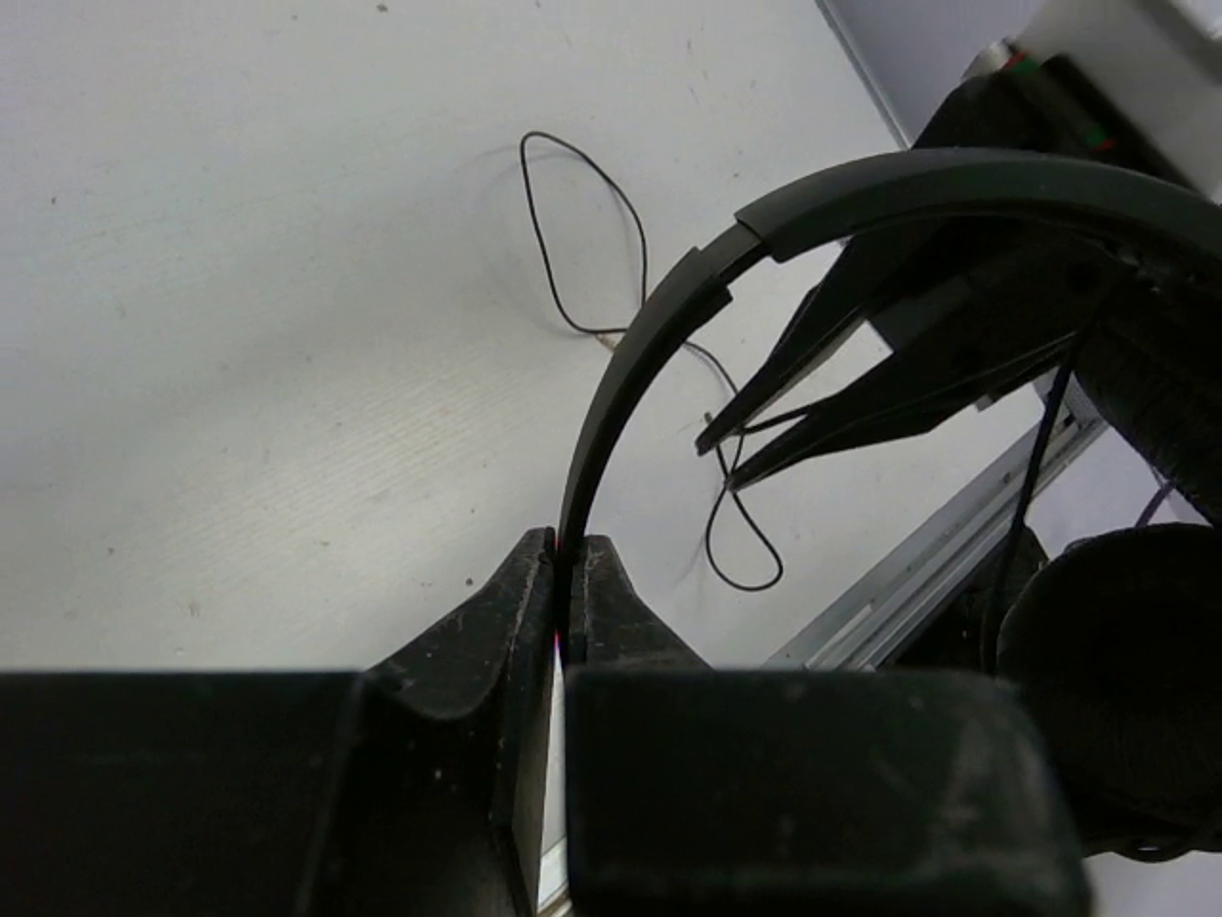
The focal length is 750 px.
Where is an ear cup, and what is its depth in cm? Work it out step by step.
Pixel: (1110, 644)
Edges: (1109, 535), (1109, 803)
Apparent span = 803 - 535 = 268 px
True span ≈ 5.6 cm
Distance from the camera = focal length × true span / apparent span = 750 × 5.6 / 268 = 15.7 cm
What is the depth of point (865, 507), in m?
0.547
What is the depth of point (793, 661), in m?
0.491
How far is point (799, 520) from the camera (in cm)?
51.8
